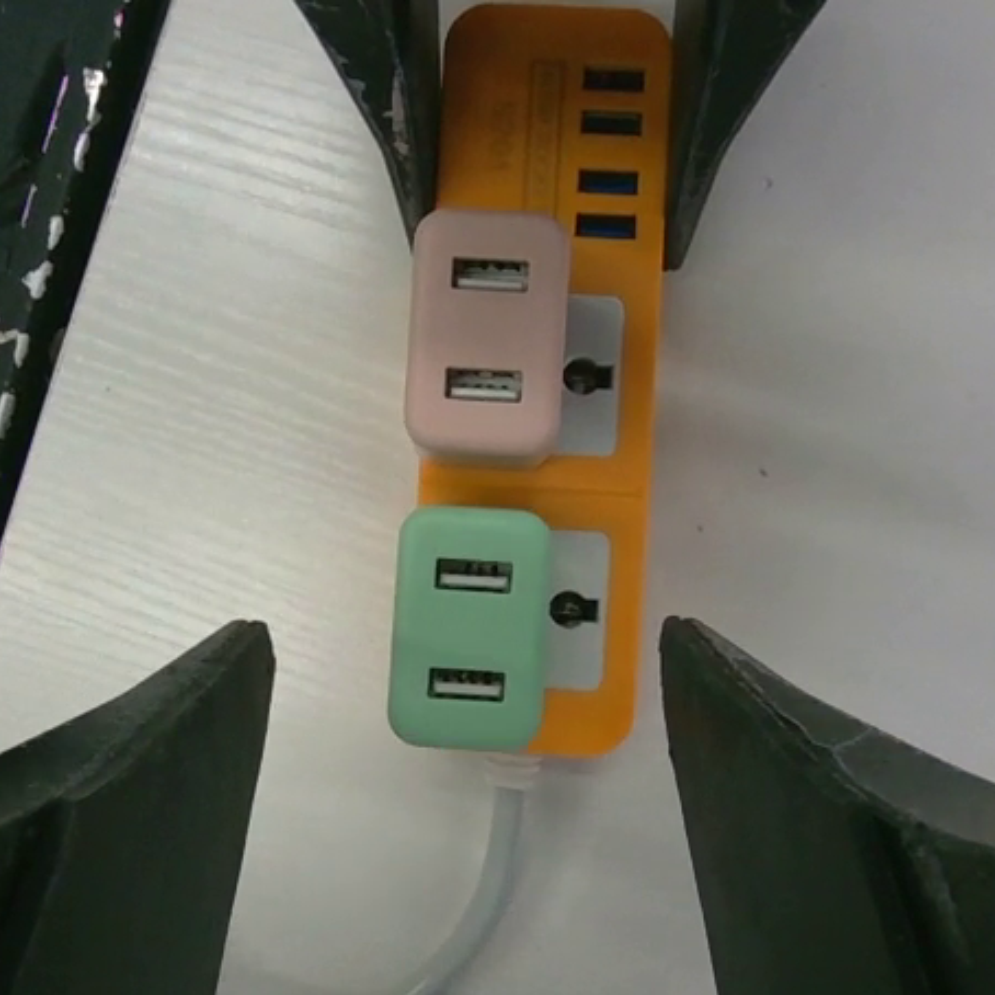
Q1. Looking at the picture, is the orange socket strip down or up from the green plug? Just say which.
A1. Up

Q2. From the camera's view, does the gripper sit left or right of the orange socket strip?
A2. Left

